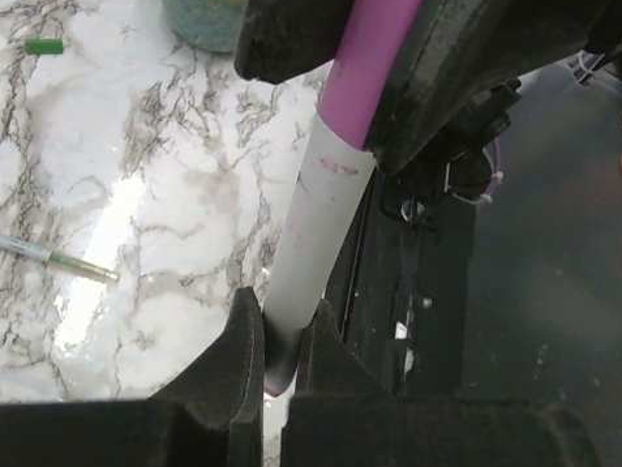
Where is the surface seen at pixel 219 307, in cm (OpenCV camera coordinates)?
(-7.8, 6.3, 43.6)

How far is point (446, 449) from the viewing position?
3.2cm

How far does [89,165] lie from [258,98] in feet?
0.608

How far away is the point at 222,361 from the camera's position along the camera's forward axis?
9.3 cm

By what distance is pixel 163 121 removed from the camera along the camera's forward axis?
0.487m

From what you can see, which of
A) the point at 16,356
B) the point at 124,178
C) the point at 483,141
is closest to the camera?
the point at 16,356

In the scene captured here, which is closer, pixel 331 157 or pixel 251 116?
pixel 331 157

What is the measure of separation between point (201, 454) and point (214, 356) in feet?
0.166

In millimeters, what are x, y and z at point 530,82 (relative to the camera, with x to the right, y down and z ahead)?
(298, -205, 690)

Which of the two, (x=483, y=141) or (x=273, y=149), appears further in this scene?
(x=273, y=149)

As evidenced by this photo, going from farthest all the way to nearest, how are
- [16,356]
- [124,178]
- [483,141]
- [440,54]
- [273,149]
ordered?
[273,149]
[483,141]
[124,178]
[16,356]
[440,54]

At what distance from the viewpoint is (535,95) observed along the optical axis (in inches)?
27.75

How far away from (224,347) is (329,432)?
0.232ft

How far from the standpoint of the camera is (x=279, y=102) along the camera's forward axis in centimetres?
54.6

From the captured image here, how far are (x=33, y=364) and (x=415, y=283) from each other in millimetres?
343

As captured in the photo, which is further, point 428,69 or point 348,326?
point 348,326

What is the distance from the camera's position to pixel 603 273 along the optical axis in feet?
2.028

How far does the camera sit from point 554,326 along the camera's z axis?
1.828ft

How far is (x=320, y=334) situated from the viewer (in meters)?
0.107

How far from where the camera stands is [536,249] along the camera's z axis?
593mm

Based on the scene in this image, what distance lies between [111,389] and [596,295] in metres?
0.538

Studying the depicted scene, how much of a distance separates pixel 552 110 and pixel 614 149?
0.113 meters

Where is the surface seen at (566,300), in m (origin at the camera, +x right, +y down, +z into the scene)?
(0.293, 0.077, 0.579)
